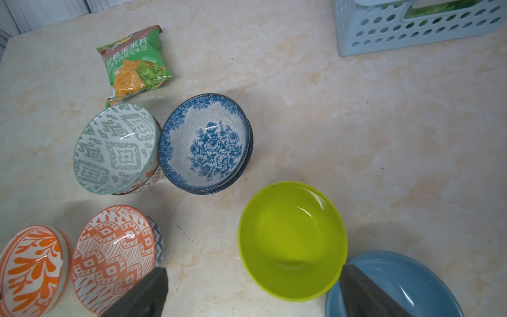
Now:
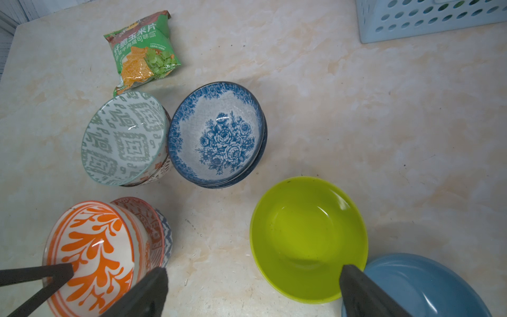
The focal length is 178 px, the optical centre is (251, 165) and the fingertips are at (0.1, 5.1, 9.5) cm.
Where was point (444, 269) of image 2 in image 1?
[419, 265]
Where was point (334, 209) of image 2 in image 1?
[317, 212]
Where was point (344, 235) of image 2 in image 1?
[326, 236]
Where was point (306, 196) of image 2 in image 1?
[290, 200]
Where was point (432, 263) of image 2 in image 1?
[408, 259]
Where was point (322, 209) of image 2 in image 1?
[307, 212]
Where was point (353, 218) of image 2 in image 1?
[334, 219]
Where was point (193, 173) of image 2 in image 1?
[183, 180]
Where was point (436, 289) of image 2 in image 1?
[412, 284]
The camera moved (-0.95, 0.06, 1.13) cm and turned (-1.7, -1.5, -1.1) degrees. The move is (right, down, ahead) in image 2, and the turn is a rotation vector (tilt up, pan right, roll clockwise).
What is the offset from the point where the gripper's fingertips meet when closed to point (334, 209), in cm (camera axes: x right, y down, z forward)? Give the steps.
In image 1: (317, 212)
Lens distortion: small
Without the rotation = (317, 212) rotated by (1.7, 1.5, 1.1) degrees = (321, 208)
Shift in x = 321 - 334 = -13 px
Pixels from centre = 321 - 251 = 70 px
Depth = (focal length * move right - pixels from centre * move ahead) / shift = (178 * (-0.95) - 70 * 1.13) / (-13) = (-169.1 - 79.1) / (-13) = -248.2 / (-13) = 19.1 cm
Right of the camera ≈ 8.9 cm
Down from the camera ≈ 4.4 cm
Offset = (right, down, depth) - fingertips = (8.9, 4.4, 19.1) - (0.1, 5.1, 9.5) = (8.8, -0.7, 9.6) cm
Is that point where the fingertips would close? no
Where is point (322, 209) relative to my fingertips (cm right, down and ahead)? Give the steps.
In image 1: (307, 212)
Lens distortion: small
Without the rotation = (307, 212) rotated by (1.7, 1.5, 1.1) degrees = (311, 208)
Shift in x = 311 - 322 = -11 px
Pixels from centre = 311 - 251 = 60 px
Depth = (focal length * move right - pixels from centre * move ahead) / shift = (178 * (-0.95) - 60 * 1.13) / (-11) = (-169.1 - 67.8) / (-11) = -236.9 / (-11) = 21.5 cm
Right of the camera ≈ 8.6 cm
Down from the camera ≈ 5.0 cm
Offset = (right, down, depth) - fingertips = (8.6, 5.0, 21.5) - (0.1, 5.1, 9.5) = (8.5, -0.1, 12.0) cm
Is that point where the fingertips would close? no
